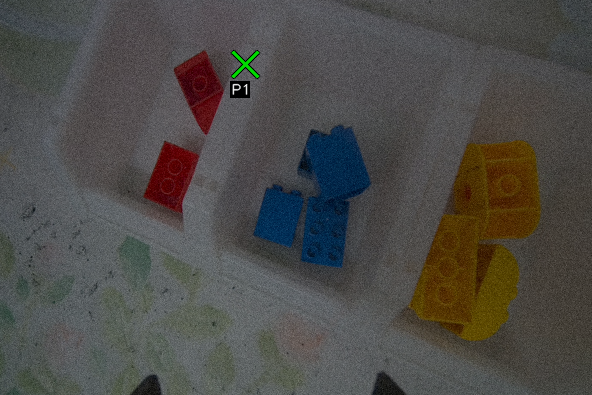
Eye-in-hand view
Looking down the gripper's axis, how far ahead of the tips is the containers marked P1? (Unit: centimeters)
13.9 cm
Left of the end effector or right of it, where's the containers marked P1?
left
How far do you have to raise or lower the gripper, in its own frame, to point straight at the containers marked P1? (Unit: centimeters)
8.9 cm up
